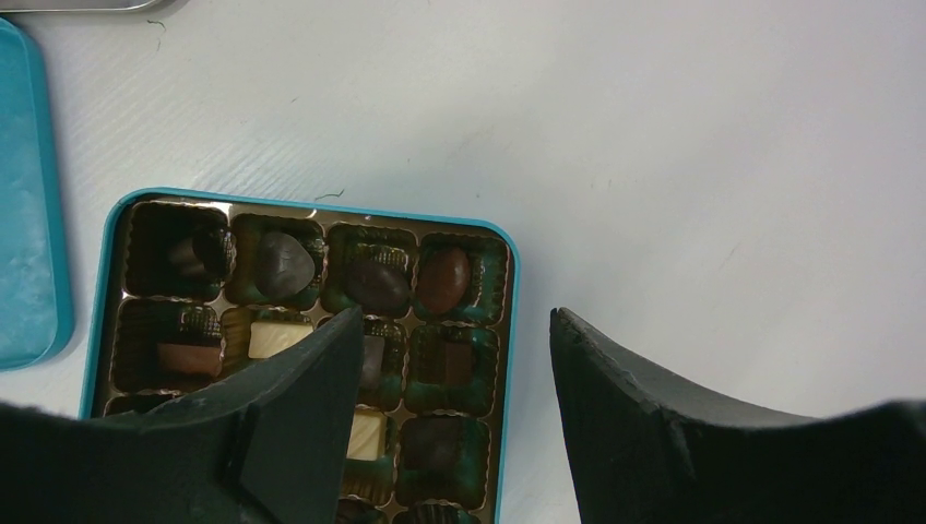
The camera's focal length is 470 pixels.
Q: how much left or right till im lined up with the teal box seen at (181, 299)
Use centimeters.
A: left: 12.5 cm
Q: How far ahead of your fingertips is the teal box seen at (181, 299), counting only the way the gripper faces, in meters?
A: 0.040 m
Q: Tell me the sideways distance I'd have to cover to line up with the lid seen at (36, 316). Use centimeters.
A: left: 22.2 cm
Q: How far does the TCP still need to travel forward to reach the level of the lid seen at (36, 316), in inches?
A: 2.1 in
